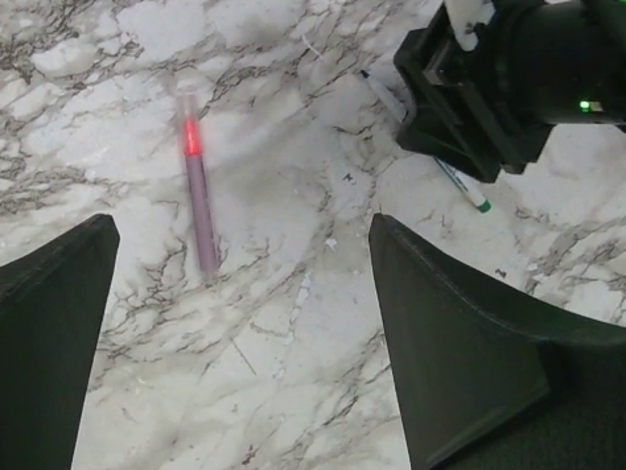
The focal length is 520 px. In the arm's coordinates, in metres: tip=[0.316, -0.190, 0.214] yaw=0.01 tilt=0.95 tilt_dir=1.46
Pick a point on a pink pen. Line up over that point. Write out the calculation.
Pink pen: at (193, 153)
Where the gripper would land: (206, 207)
Gap right in the image: about -0.010 m
Gap up in the image: about 0.036 m
Image right, in the arm's axes = (cos(yaw), sin(yaw)) = (cos(0.01), sin(0.01)) = (1.000, 0.010)
Image up, in the arm's axes = (-sin(yaw), cos(yaw)) = (-0.010, 1.000)
Move = gap right * image right + gap up * image up = -0.010 * (1.000, 0.010) + 0.036 * (-0.010, 1.000) = (-0.010, 0.036) m
Goal = tip + move = (0.316, -0.190) + (-0.010, 0.036) = (0.306, -0.154) m
Length of the move = sqrt((-0.010)^2 + 0.036^2) = 0.037 m
Already lined up (within 0.02 m)? 0.037 >= 0.02, so no
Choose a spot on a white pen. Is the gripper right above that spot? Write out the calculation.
White pen: at (392, 104)
Where the gripper would land: (206, 207)
Gap right in the image: about 0.130 m
Gap up in the image: about 0.072 m
Image right, in the arm's axes = (cos(yaw), sin(yaw)) = (cos(0.01), sin(0.01)) = (1.000, 0.010)
Image up, in the arm's axes = (-sin(yaw), cos(yaw)) = (-0.010, 1.000)
Move = gap right * image right + gap up * image up = 0.130 * (1.000, 0.010) + 0.072 * (-0.010, 1.000) = (0.129, 0.073) m
Goal = tip + move = (0.316, -0.190) + (0.129, 0.073) = (0.445, -0.117) m
Length of the move = sqrt(0.129^2 + 0.073^2) = 0.148 m
Lined up (within 0.02 m)? 0.148 >= 0.02, so no
